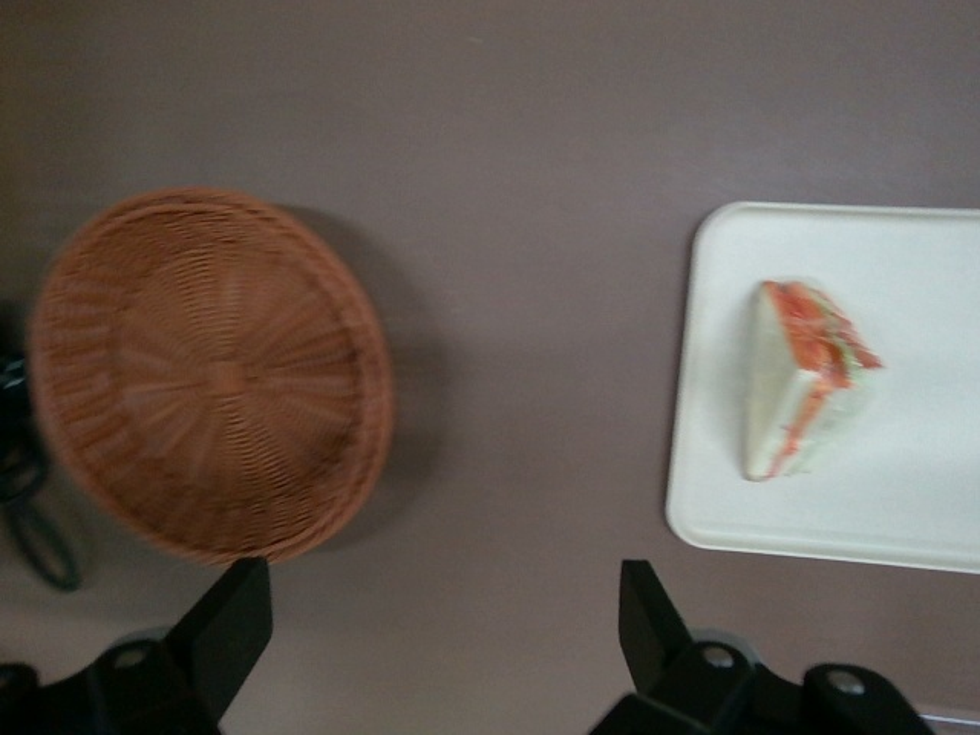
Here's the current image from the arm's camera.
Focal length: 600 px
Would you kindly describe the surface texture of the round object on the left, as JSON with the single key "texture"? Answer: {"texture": "woven"}
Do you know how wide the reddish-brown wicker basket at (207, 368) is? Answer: 28.8 cm
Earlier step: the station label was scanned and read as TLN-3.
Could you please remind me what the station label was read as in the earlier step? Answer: The station label was read as TLN-3.
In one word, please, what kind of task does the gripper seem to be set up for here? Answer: Pick-and-place
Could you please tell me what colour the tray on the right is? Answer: White or off-white
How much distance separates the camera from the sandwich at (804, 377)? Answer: 34.8 cm
